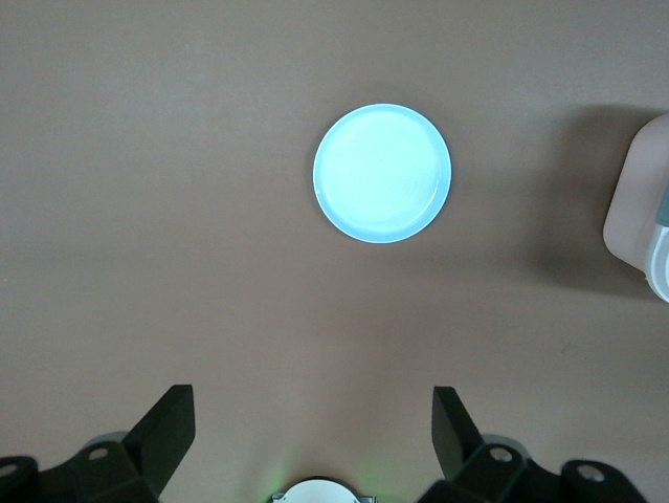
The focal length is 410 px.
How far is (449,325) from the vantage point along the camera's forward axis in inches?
24.33

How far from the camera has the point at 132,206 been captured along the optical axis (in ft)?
1.96

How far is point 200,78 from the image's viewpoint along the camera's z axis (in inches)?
21.39

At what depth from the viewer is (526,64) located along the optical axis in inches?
20.31

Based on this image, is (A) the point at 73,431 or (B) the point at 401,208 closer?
(B) the point at 401,208

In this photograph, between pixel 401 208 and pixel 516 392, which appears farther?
pixel 516 392

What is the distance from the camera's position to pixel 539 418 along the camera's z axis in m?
0.65

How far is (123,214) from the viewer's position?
23.62 inches

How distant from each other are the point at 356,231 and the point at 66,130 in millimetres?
433

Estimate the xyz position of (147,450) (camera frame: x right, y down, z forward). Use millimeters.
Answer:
(-54, 57, 116)

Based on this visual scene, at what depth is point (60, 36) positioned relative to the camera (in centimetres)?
54.0

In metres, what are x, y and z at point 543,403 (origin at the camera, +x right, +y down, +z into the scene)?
(0.339, 0.246, 0.645)

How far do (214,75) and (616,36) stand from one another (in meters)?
0.51

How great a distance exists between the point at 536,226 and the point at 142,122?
1.872 feet

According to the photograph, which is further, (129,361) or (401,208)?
(129,361)

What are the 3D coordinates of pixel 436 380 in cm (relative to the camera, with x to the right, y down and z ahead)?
(16.3, 20.7, 64.4)

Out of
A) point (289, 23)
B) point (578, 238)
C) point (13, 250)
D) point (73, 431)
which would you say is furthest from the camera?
point (73, 431)

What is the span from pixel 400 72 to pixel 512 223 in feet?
0.85

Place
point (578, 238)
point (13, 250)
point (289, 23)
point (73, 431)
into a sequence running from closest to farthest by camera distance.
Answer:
point (289, 23), point (578, 238), point (13, 250), point (73, 431)

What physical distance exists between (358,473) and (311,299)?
33.5 cm

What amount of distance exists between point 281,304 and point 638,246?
18.68 inches

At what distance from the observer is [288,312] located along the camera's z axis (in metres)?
0.63

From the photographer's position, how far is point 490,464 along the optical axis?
0.329 feet
